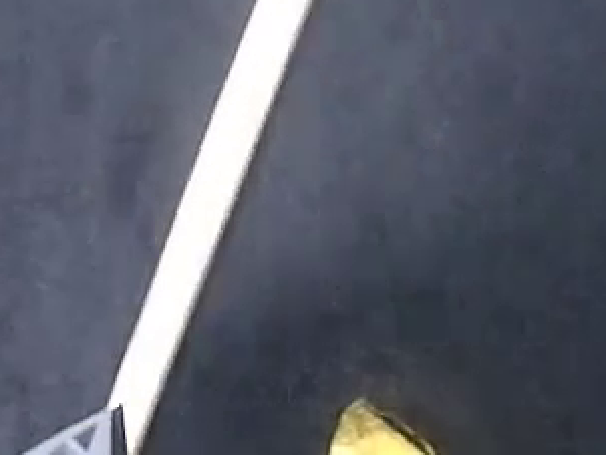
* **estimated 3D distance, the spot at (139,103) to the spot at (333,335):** 4.3 cm
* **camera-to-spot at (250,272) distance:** 13.1 cm
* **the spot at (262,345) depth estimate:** 13.2 cm
